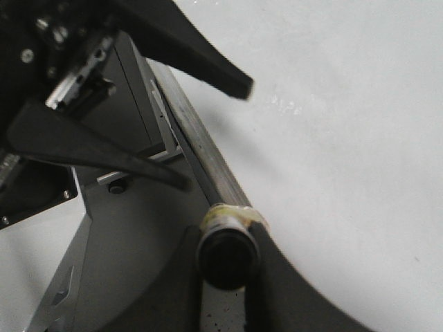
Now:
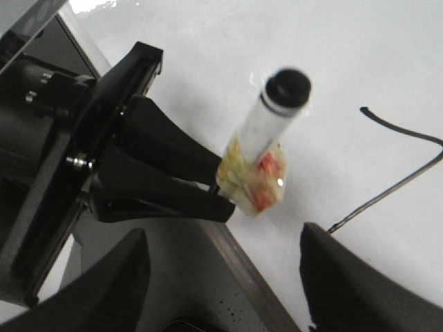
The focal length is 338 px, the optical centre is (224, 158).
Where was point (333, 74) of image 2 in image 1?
[397, 66]
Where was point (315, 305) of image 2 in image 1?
on the gripper
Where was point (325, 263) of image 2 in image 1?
on the gripper
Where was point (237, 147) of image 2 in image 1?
moved
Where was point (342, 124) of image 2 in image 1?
[401, 117]
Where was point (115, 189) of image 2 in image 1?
moved
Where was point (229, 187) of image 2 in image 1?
moved
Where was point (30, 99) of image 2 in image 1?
moved
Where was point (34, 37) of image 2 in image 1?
moved
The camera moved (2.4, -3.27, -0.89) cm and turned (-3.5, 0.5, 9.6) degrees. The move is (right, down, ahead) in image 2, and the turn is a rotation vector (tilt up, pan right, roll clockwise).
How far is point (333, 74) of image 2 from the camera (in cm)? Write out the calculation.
Match in image 1: (397, 66)
Lens distortion: small
Corrected for the turn = (397, 66) rotated by (3.5, -0.5, -9.6) degrees = (377, 16)
Parallax in y = 16 - 74 = -58 px
Pixels from centre = 16 - 158 = -142 px
Depth = (focal length · move down - pixels from centre · move ahead) / parallax = (338 · (-3.27) - (-142) · (-0.89)) / (-58) = (-1105.26 - 126.38) / (-58) = -1231.64 / (-58) = 21.2 cm
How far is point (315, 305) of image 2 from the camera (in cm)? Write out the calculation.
Match in image 1: it moves with the camera, so can't triangulate
Depth by eye ≈ 10.1 cm
